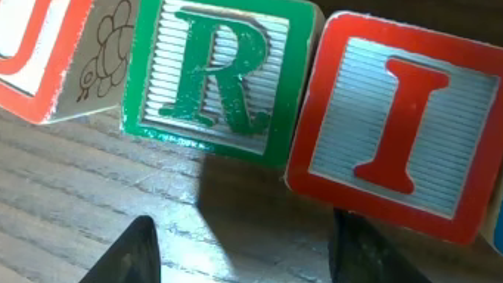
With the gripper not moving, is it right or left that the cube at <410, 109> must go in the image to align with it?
Left.
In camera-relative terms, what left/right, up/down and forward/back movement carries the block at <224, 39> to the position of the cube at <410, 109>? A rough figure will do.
Right 28 mm, down 11 mm, back 7 mm.
